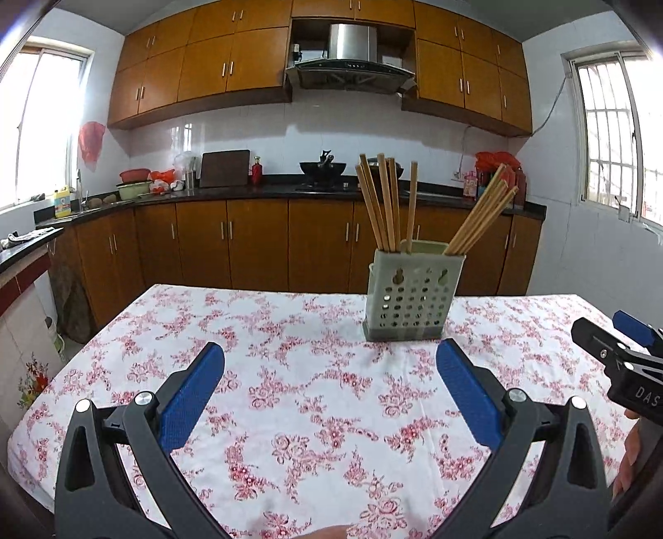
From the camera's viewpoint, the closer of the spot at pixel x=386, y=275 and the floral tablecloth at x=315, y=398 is the floral tablecloth at x=315, y=398.
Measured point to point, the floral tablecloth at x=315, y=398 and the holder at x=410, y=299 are 18.9 centimetres apart.
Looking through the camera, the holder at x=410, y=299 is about 35.0 centimetres away.
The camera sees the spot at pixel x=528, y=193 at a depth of 162.1 centimetres.
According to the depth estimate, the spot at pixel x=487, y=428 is 6.1 centimetres from the camera.
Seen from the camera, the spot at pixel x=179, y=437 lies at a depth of 6.3 centimetres.
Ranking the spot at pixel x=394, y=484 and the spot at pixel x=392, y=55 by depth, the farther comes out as the spot at pixel x=392, y=55.
